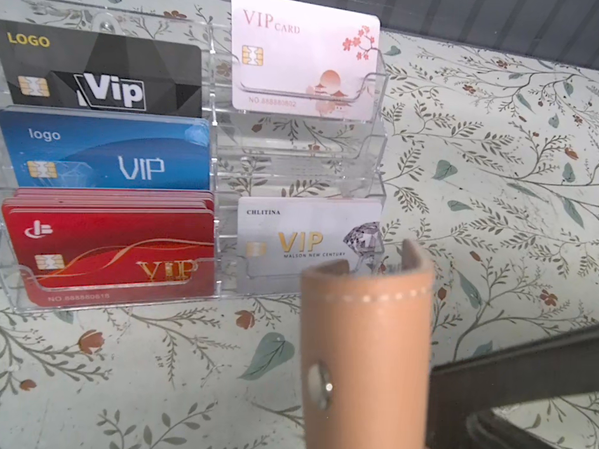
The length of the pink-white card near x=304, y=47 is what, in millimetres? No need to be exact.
About 85 mm.
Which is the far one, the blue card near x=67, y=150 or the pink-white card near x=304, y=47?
The farther one is the pink-white card.
